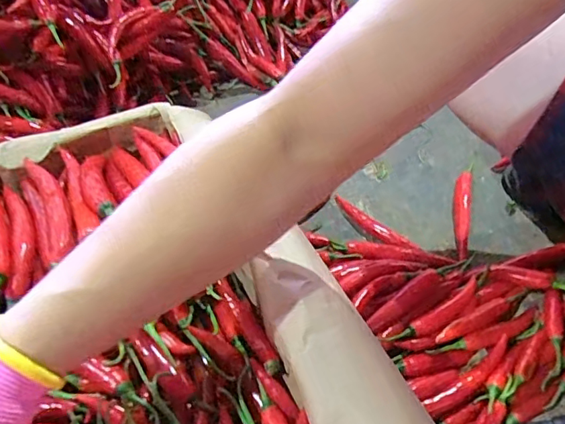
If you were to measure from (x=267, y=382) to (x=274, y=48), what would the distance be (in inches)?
26.24

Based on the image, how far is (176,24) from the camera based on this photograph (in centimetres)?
80.5

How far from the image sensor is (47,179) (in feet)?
1.495

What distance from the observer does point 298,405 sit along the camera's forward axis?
0.392m

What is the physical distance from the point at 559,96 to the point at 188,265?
358mm

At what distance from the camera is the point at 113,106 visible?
30.81 inches

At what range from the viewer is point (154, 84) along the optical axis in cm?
80.8

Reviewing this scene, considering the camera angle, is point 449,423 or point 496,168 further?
point 496,168

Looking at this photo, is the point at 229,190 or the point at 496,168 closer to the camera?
the point at 229,190

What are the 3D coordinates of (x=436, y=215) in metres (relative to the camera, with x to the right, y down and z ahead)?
(0.220, 0.005, 0.745)

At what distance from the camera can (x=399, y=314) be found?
1.874 ft

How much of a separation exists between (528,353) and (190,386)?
380 millimetres

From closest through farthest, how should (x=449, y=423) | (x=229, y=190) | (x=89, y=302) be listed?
(x=89, y=302)
(x=229, y=190)
(x=449, y=423)

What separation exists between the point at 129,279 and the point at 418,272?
40.8cm

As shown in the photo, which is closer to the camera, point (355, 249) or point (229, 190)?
point (229, 190)

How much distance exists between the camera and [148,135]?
493mm

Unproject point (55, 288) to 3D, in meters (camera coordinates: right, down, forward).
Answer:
(-0.114, 0.038, 0.263)

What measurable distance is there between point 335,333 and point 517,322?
0.339 meters

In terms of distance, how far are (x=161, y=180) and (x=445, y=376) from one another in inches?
16.23

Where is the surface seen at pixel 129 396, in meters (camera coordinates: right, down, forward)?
(-0.115, 0.138, 0.390)

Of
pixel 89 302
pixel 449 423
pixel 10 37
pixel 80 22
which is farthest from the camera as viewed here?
pixel 80 22

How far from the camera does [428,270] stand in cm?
60.5

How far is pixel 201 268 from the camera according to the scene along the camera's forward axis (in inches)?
11.55
